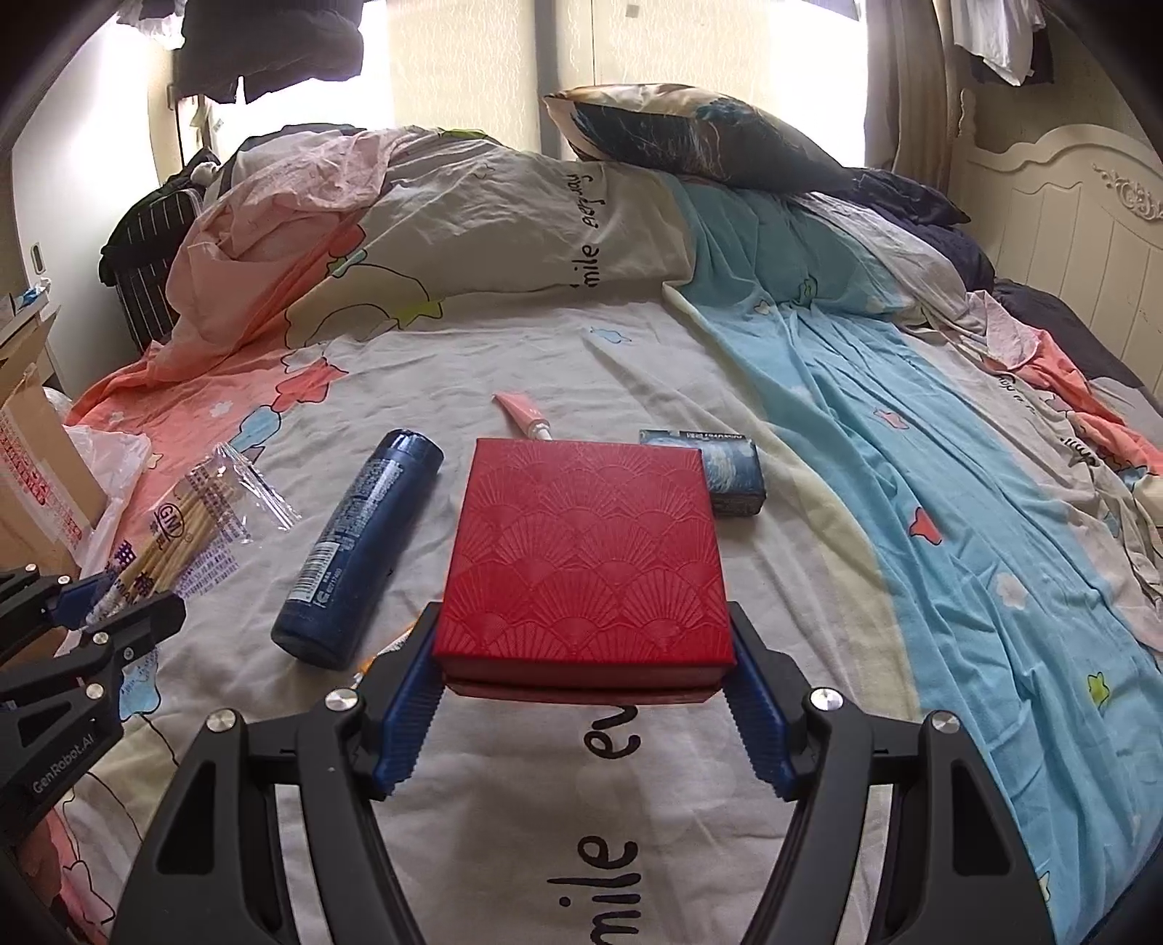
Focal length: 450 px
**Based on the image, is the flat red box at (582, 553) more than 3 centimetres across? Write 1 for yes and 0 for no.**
1

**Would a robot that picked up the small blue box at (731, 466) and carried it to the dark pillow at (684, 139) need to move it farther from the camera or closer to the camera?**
farther

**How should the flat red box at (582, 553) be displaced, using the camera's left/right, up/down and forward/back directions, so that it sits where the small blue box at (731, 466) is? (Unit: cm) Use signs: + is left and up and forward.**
-7.5, +2.9, +11.2

